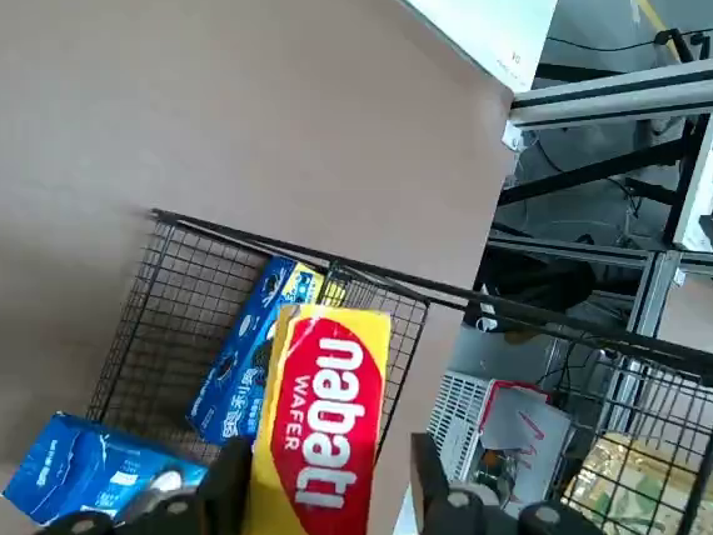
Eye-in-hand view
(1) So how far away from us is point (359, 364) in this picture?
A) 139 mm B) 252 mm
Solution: A)
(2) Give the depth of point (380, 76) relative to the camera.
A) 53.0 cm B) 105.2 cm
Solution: A)
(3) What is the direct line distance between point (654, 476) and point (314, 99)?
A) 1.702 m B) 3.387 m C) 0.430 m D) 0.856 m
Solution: C)
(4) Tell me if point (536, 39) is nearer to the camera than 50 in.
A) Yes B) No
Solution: A)
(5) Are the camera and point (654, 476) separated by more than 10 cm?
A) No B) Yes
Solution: B)
